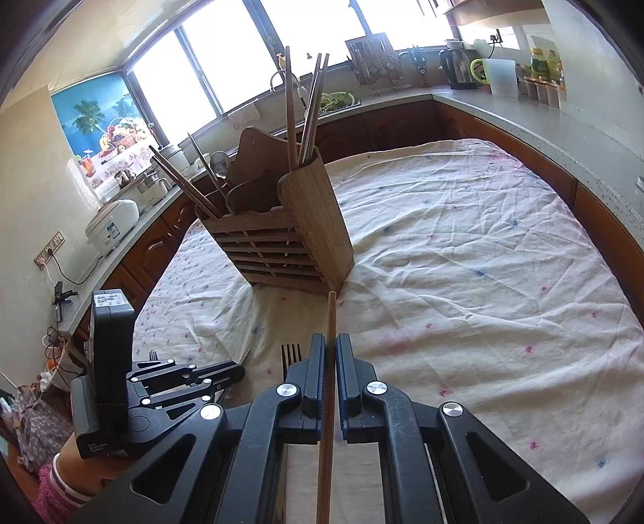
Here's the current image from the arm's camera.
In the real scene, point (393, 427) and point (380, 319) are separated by 168 mm, point to point.
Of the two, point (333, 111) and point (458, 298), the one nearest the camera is point (458, 298).
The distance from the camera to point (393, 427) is 61 mm.
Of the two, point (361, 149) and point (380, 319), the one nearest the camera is point (380, 319).
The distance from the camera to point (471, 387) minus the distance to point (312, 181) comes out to -57 mm.
